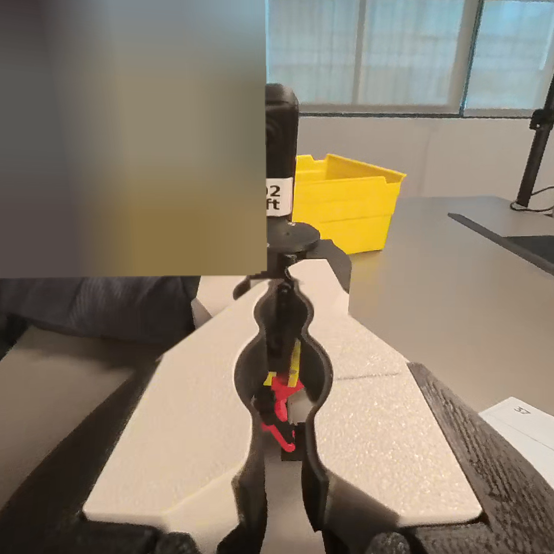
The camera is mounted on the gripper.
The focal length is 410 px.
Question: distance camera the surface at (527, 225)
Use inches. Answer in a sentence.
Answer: The surface at (527, 225) is at a depth of 27.0 inches.

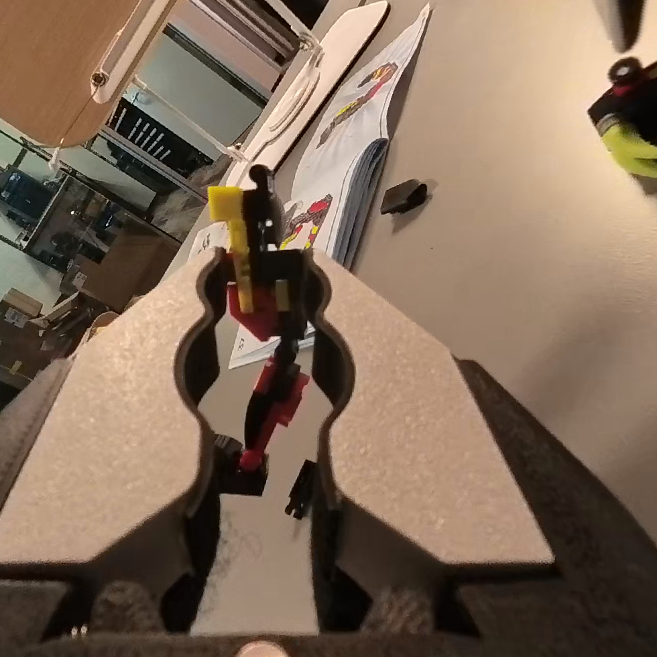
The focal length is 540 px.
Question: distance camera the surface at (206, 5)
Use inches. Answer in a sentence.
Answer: The surface at (206, 5) is at a depth of 165.0 inches.

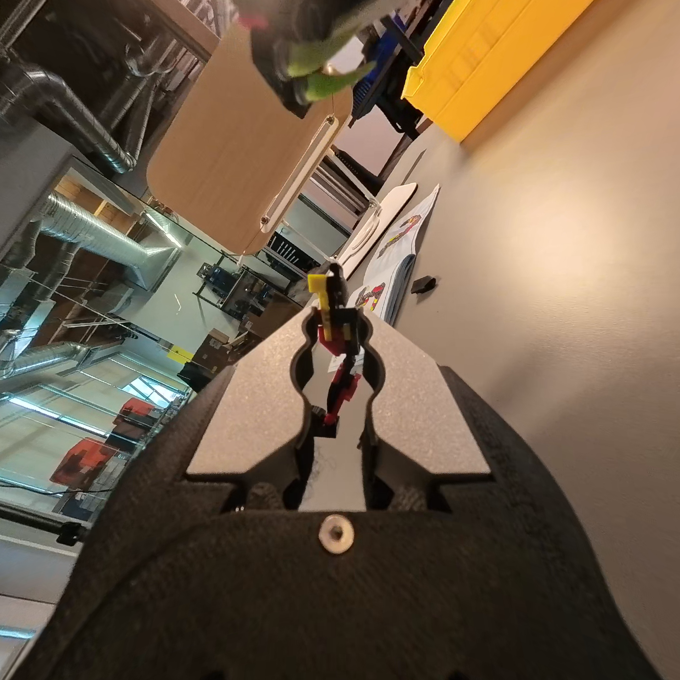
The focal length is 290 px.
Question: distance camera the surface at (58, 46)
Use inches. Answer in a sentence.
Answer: The surface at (58, 46) is at a depth of 92.3 inches.

